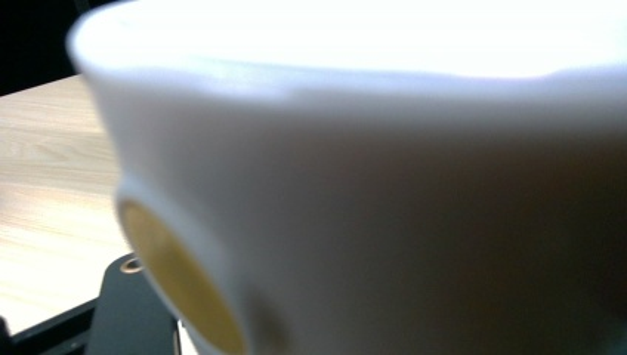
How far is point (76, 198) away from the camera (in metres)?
0.206

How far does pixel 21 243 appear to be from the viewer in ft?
0.561

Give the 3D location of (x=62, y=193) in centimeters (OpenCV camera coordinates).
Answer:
(-16.6, 1.1, 21.2)

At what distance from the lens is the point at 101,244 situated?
16.9 cm

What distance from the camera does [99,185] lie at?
0.219 m

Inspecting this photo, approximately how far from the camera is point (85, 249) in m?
0.166

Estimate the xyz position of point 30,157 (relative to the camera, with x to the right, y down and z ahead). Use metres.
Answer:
(-0.228, -0.016, 0.257)

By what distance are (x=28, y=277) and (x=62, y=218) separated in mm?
47

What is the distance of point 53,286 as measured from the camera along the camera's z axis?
146 mm

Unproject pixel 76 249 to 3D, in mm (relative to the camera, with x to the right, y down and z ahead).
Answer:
(-123, 38, 166)

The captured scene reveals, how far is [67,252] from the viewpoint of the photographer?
6.47 inches

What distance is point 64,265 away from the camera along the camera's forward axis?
0.513 ft

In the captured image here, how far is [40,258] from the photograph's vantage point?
16.1cm
